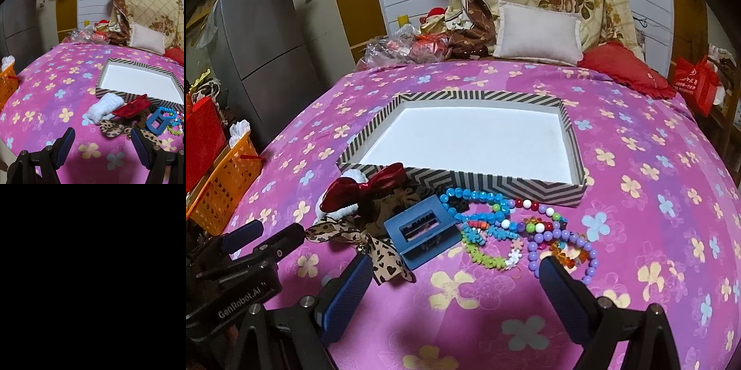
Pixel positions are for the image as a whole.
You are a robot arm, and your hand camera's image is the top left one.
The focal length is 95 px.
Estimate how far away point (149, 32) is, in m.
0.743
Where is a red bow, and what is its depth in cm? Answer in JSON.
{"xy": [133, 106], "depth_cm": 15.5}
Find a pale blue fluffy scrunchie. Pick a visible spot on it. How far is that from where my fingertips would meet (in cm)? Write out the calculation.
Where the fingertips would meet: at (102, 128), depth ≈ 13.1 cm
Pale blue fluffy scrunchie: at (106, 106), depth ≈ 20.4 cm
Forward = object depth - fingertip depth = 20.4 - 13.1 = 7.3 cm
Right of the fingertips ≈ 0.7 cm
Down from the fingertips ≈ -2.9 cm
Total distance = √(forward² + right² + down²) = √(7.3² + 0.7² + (-2.9)²) = 7.9 cm
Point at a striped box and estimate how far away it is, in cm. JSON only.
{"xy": [129, 97], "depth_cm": 24.1}
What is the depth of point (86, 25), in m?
0.874
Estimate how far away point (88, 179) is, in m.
0.135
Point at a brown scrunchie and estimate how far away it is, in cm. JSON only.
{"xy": [141, 117], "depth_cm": 19.3}
